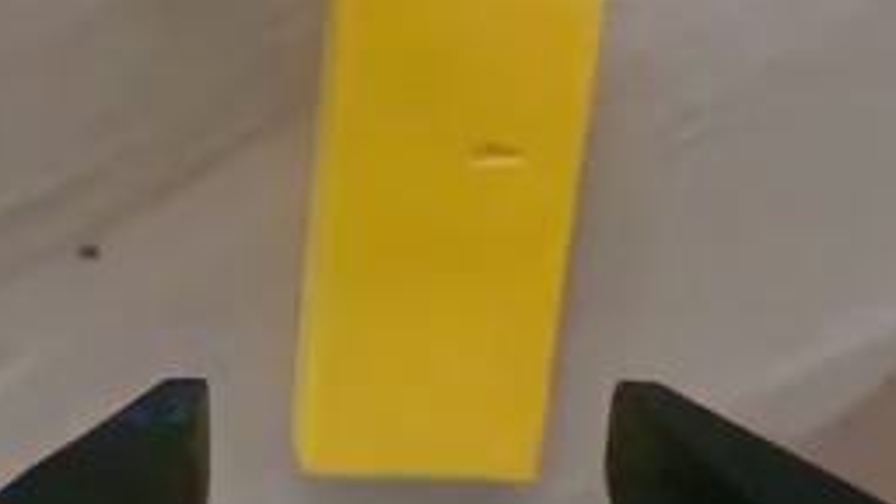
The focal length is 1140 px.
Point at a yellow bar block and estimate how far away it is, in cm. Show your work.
Pixel: (449, 257)
Endpoints: (308, 209), (572, 237)
Span in pixels = √((572 − 308)² + (237 − 209)²) = 265 px
True span ≈ 3.0 cm
Distance from the camera = focal length × true span ÷ span in pixels = 1140 × 3.0 ÷ 265 = 12.9 cm
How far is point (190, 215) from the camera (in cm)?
13.8
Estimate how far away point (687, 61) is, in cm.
13.9
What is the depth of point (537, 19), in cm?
12.3
